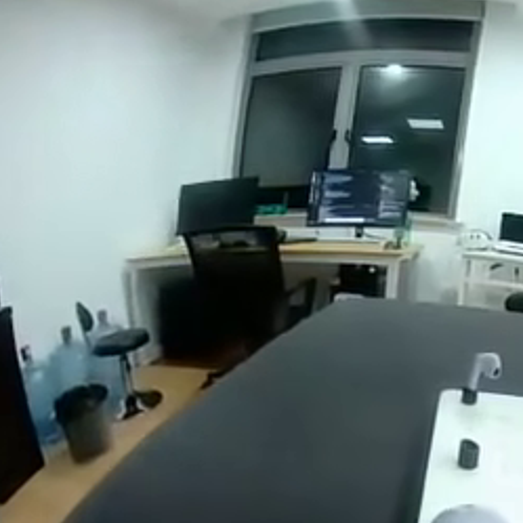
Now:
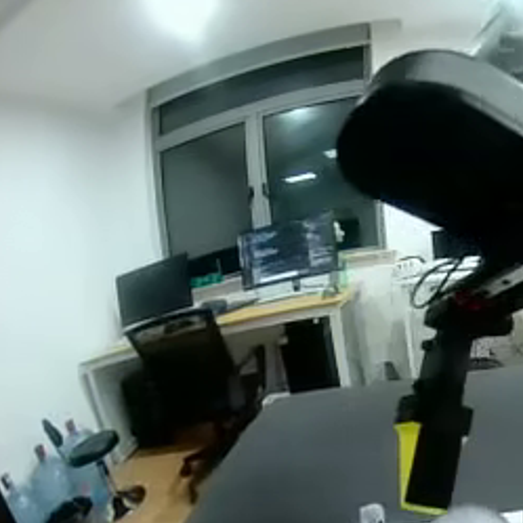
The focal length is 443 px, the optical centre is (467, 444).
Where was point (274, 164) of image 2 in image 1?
[360, 115]
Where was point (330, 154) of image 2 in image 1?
[416, 123]
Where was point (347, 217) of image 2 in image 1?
[421, 182]
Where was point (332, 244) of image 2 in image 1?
[405, 201]
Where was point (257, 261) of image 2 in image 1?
[326, 200]
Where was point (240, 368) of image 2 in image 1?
[289, 296]
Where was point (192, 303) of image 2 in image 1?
[254, 224]
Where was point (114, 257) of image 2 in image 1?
[183, 167]
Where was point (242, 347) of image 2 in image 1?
[294, 277]
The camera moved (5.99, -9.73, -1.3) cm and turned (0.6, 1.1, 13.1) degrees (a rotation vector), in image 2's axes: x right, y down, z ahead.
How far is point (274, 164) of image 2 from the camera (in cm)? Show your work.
Same point in image 1: (360, 115)
Lens distortion: too large to triangulate
Depth by eye ≈ 228.5 cm
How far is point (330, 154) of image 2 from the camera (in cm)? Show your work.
Same point in image 1: (416, 123)
Lens distortion: too large to triangulate
Depth by eye ≈ 229.7 cm
